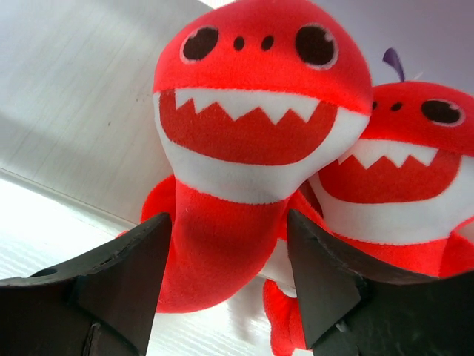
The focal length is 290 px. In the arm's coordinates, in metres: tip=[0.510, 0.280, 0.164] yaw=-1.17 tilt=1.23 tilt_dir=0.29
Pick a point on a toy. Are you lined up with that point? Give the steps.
Toy: pixel (262, 88)
Going straight down, the gripper lands at: (228, 218)
Error right in the picture ~ 0.002 m
Error up in the picture ~ 0.047 m
Picture right, in the arm's axes = (cos(yaw), sin(yaw)) = (cos(-1.17), sin(-1.17)) = (0.390, -0.921)
Picture up, in the arm's axes = (-sin(yaw), cos(yaw)) = (0.921, 0.390)
Move = error right * picture right + error up * picture up = 0.002 * (0.390, -0.921) + 0.047 * (0.921, 0.390) = (0.044, 0.016) m
Goal = tip + move = (0.510, 0.280) + (0.044, 0.016) = (0.554, 0.296) m
Distance to move = sqrt(0.044**2 + 0.016**2) = 0.047 m
Lined up (within 0.02 m)? 0.047 >= 0.02, so no
